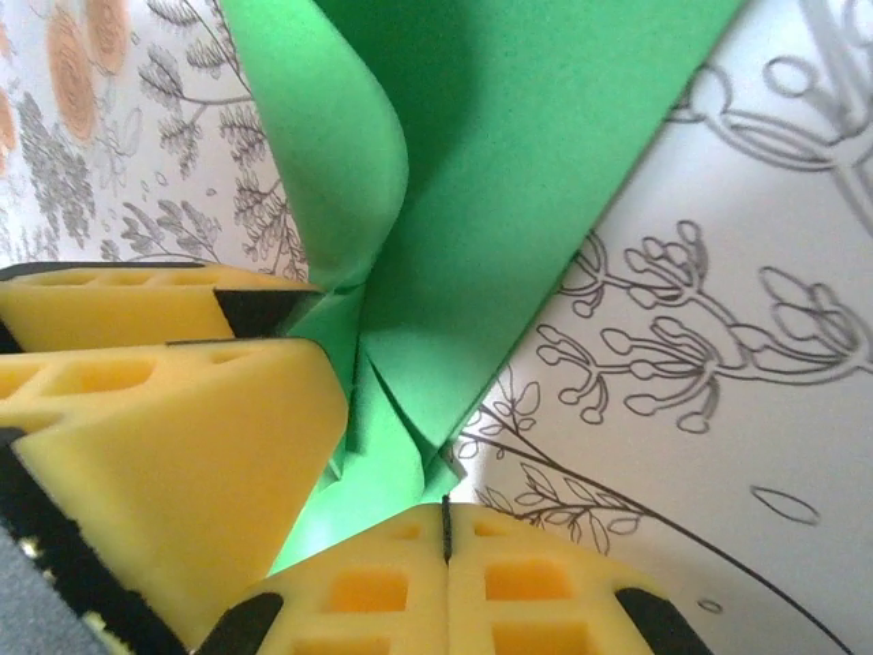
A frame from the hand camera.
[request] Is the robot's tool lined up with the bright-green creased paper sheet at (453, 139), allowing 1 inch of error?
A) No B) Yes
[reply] A) No
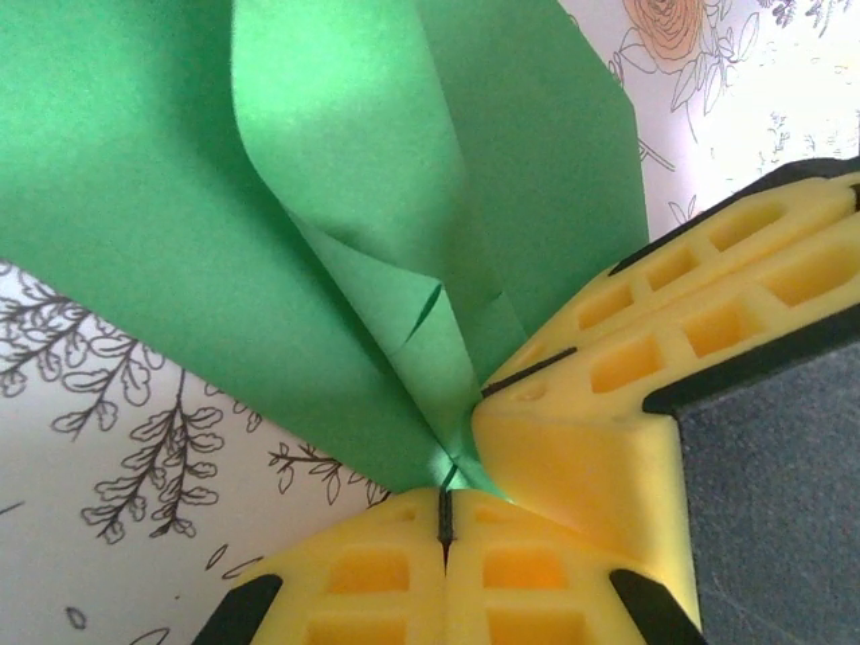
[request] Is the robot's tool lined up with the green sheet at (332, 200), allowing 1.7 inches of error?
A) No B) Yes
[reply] A) No
